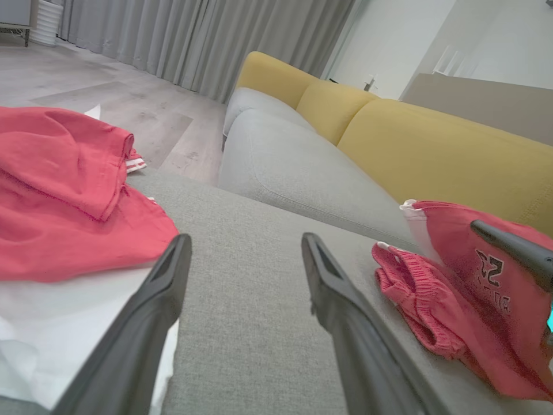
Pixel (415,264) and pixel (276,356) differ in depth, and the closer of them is pixel (276,356).
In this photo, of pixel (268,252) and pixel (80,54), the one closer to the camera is pixel (268,252).
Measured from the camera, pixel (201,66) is 128.2 in away.
